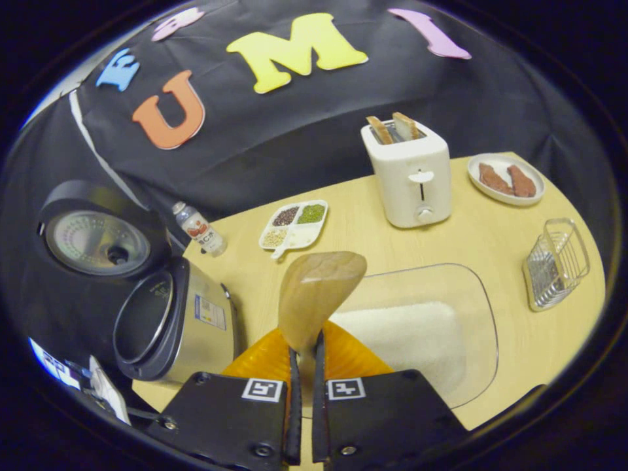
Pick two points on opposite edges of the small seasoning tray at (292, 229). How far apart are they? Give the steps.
Actual size ~ 18.5 cm
Edge pixels: (259, 242), (327, 212)
Size in the image = sqrt((327 - 259)**2 + (242 - 212)**2) = 74 px
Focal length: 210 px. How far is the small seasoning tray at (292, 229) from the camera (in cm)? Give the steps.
Depth = focal length * actual size / size in the image = 210 * 18.5 / 74 = 52.5 cm
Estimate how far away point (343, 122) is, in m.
0.54
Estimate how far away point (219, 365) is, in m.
0.21
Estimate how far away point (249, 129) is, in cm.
56.9
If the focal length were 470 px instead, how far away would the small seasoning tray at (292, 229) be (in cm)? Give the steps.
Depth = focal length * actual size / size in the image = 470 * 18.5 / 74 = 117.5 cm
